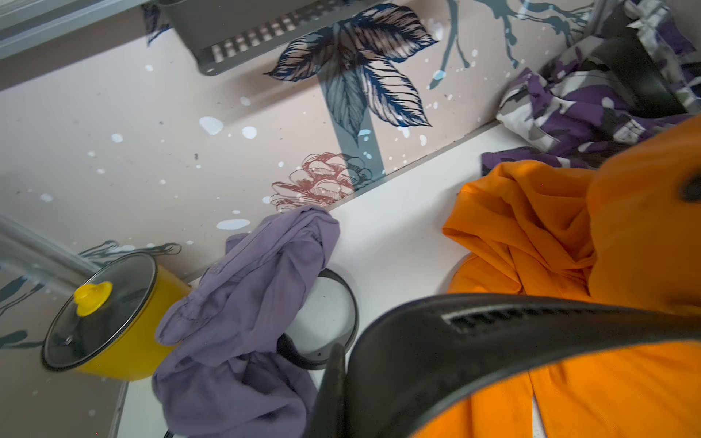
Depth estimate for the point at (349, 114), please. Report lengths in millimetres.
around 504 millimetres

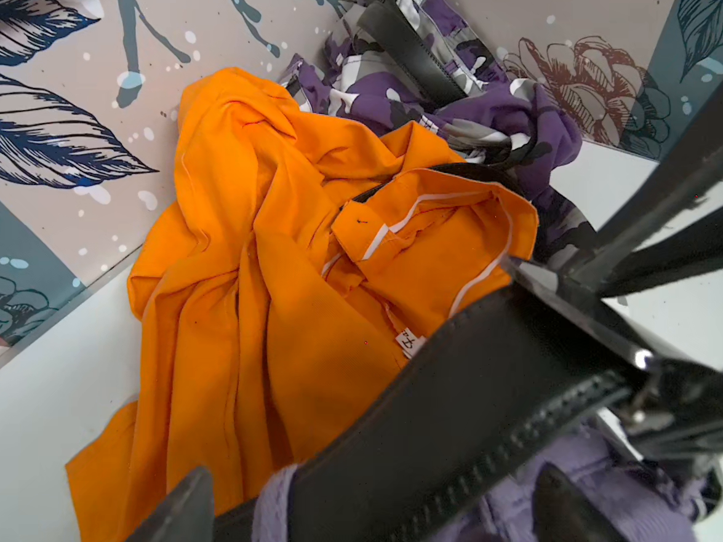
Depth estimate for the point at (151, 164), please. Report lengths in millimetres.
around 514 millimetres

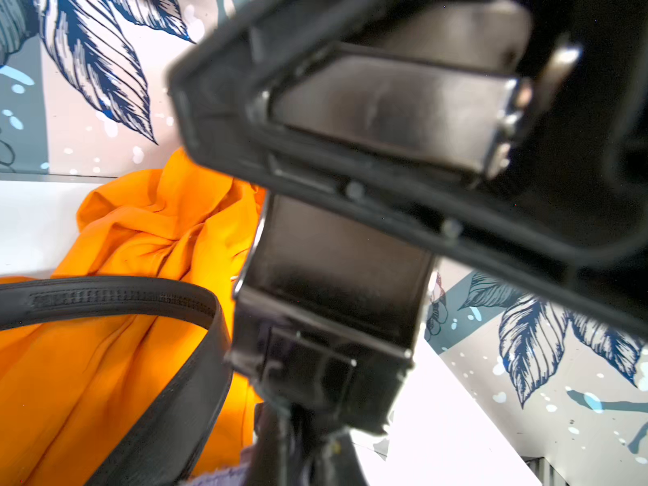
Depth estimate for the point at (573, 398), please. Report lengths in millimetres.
around 508 millimetres

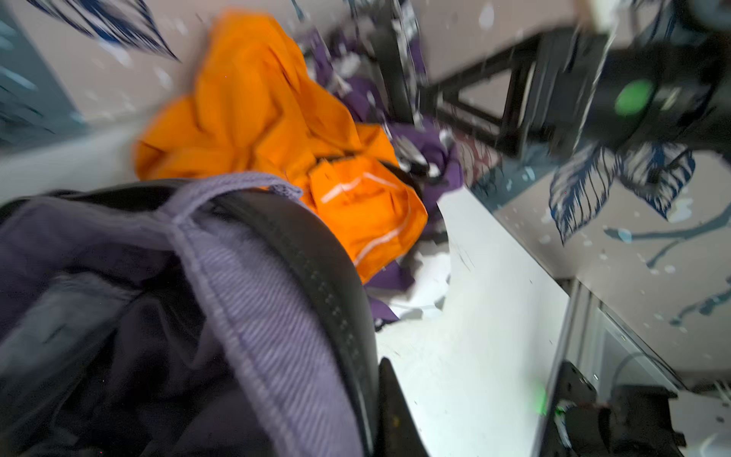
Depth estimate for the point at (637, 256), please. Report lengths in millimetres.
around 493 millimetres

